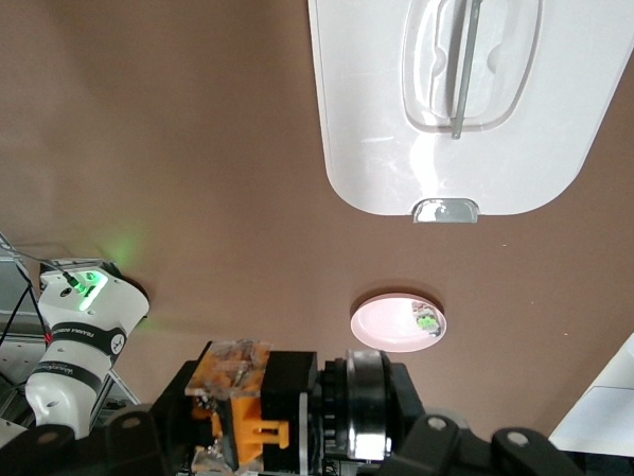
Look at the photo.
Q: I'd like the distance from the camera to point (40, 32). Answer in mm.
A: ~493 millimeters.
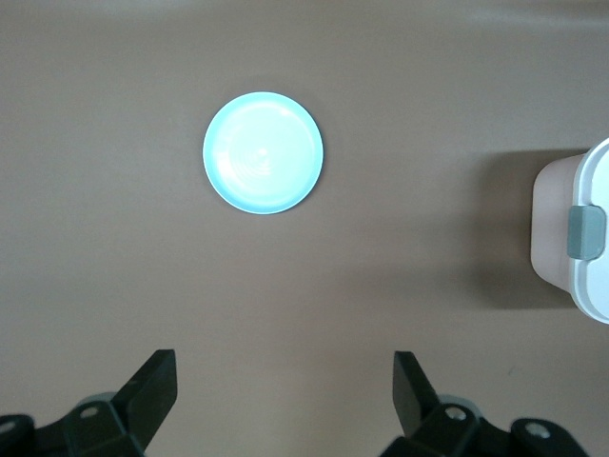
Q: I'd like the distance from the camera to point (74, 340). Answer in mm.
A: ~627 millimeters.
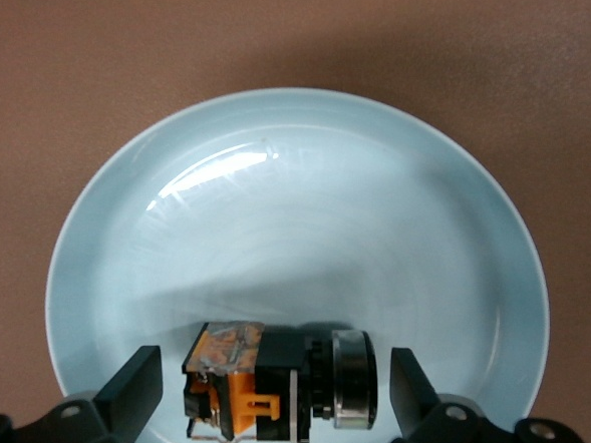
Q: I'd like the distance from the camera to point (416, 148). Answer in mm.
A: ~130 millimeters.
